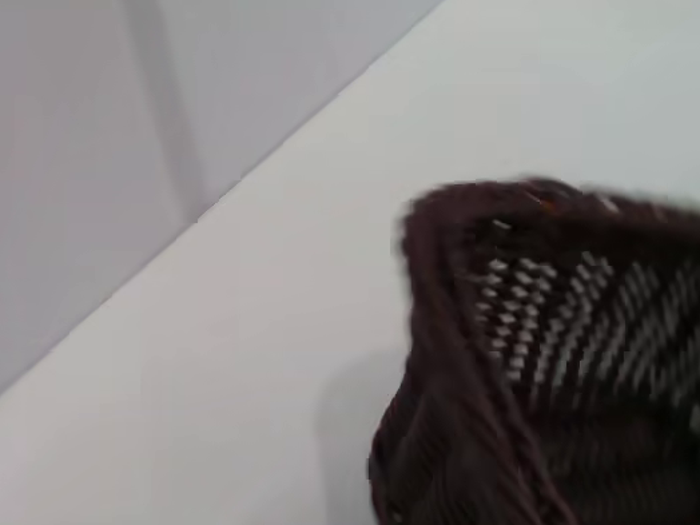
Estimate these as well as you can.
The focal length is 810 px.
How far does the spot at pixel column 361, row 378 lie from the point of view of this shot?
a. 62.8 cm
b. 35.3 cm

b

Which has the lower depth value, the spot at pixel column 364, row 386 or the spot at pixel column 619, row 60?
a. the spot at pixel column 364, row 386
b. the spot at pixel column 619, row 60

a

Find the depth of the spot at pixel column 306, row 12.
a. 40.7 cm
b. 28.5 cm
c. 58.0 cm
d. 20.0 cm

a

